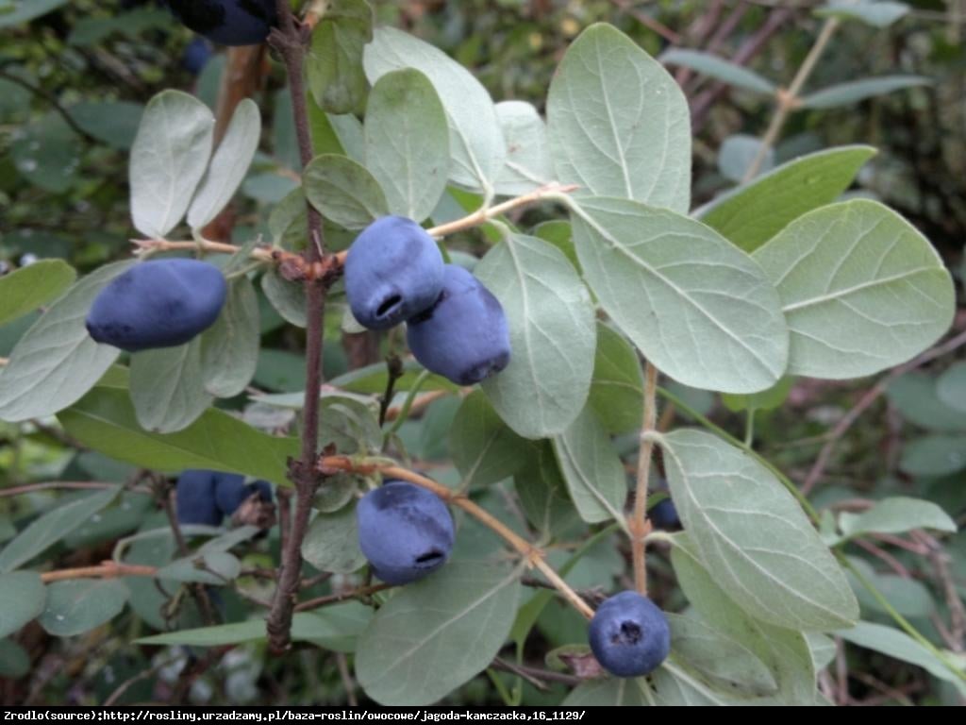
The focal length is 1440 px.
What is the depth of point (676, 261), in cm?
17.8
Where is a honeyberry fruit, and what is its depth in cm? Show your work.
Location: (158, 305)
Endpoints: (87, 327), (225, 283)
Apparent size = √((225 - 87)² + (327 - 283)²) = 145 px
Actual size ≈ 1.7 cm
Distance = focal length × actual size / apparent size = 1440 × 1.7 / 145 = 16.9 cm
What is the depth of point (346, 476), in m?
0.19
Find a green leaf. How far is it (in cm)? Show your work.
Location: (179, 447)
Endpoints: (58, 416), (295, 455)
Apparent size = √((295 - 58)² + (455 - 416)²) = 240 px
Actual size ≈ 3.4 cm
Distance = focal length × actual size / apparent size = 1440 × 3.4 / 240 = 20.4 cm
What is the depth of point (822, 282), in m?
0.19
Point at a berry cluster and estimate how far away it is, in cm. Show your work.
Location: (426, 302)
Endpoints: (357, 238), (501, 369)
Apparent size = √((501 - 357)² + (369 - 238)²) = 195 px
Actual size ≈ 2.3 cm
Distance = focal length × actual size / apparent size = 1440 × 2.3 / 195 = 17.0 cm
